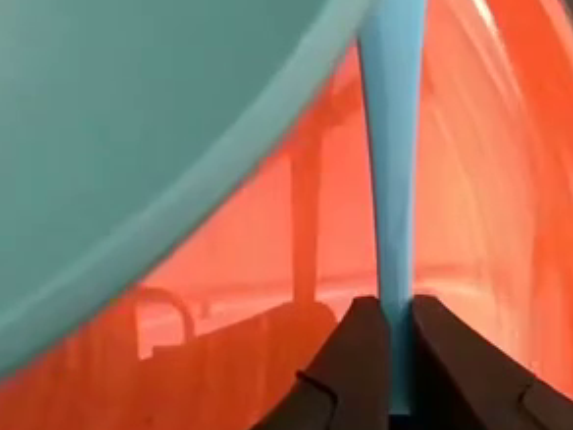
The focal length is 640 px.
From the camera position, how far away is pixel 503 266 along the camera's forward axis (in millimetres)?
125

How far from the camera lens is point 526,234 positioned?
0.415 feet

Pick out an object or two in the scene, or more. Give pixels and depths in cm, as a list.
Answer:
- red plate (546, 252): 12.6 cm

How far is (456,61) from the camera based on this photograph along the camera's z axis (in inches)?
5.08

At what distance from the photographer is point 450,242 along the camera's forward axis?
12.2 centimetres

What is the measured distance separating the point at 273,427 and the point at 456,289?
69mm

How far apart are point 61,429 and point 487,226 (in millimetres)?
87

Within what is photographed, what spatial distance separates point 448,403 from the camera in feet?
0.235

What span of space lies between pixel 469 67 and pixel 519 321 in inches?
2.11

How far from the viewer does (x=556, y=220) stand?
0.127 meters

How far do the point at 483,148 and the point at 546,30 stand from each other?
31mm

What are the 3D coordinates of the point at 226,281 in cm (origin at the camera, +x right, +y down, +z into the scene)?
(-1.1, 1.2, 11.8)

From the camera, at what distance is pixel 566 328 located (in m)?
0.124

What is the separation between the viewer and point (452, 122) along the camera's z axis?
12.7 centimetres

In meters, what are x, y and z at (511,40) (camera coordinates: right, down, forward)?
(0.049, -0.038, 0.132)
